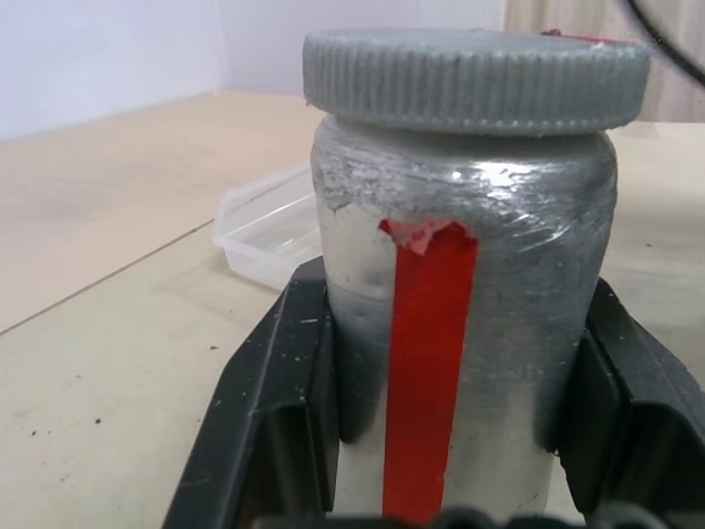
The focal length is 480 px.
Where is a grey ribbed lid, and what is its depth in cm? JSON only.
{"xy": [475, 72], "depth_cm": 5.3}
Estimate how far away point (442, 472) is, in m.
0.069
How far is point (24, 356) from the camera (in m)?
0.206
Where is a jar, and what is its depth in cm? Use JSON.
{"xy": [510, 310], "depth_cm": 6.0}
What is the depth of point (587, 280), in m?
0.063
